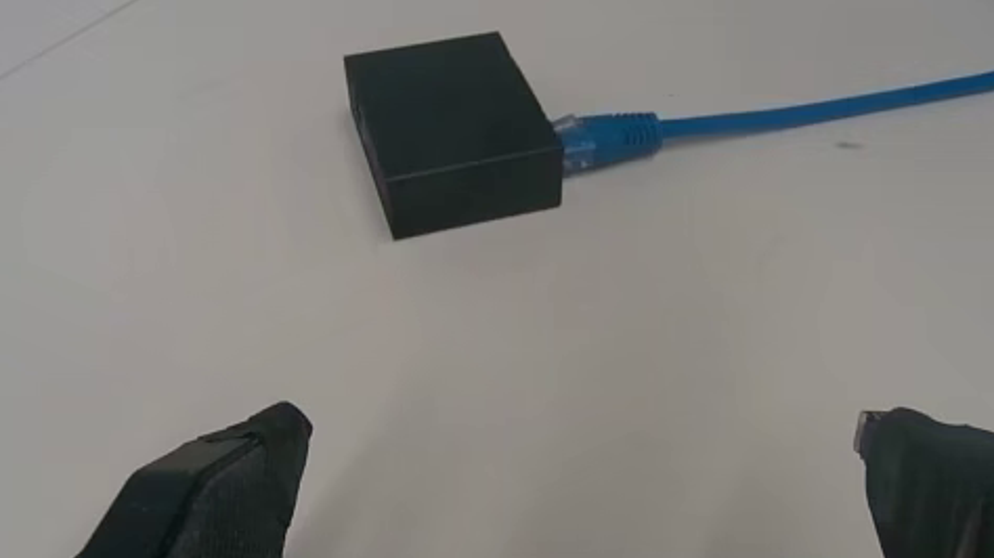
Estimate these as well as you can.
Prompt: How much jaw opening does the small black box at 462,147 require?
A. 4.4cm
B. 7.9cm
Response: A

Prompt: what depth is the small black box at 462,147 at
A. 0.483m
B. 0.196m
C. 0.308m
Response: B

